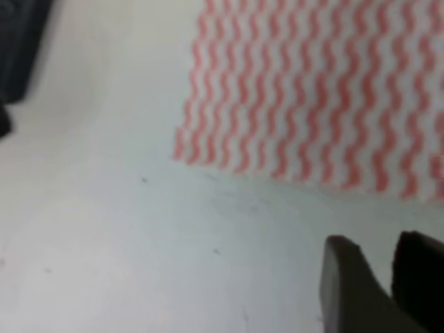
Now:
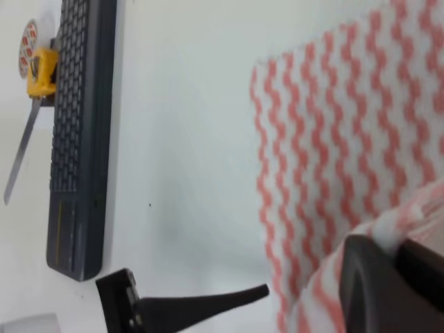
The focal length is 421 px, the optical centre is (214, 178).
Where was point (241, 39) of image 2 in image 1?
out of view
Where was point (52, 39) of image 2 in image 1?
out of view
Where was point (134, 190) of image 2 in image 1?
[78, 19]
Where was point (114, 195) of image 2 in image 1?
[53, 24]
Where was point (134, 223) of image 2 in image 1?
[72, 52]
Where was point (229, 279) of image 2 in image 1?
[164, 102]
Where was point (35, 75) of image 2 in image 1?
out of view
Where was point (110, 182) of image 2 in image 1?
[51, 11]
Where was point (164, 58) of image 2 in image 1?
out of view
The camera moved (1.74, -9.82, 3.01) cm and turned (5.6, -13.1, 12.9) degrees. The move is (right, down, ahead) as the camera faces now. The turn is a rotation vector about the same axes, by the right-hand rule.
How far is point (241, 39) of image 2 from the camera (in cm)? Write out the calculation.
Same point in image 1: out of view, so can't triangulate
Depth by eye ≈ 30.6 cm
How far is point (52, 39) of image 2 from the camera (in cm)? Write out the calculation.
Same point in image 1: out of view, so can't triangulate
Depth by eye ≈ 57.2 cm
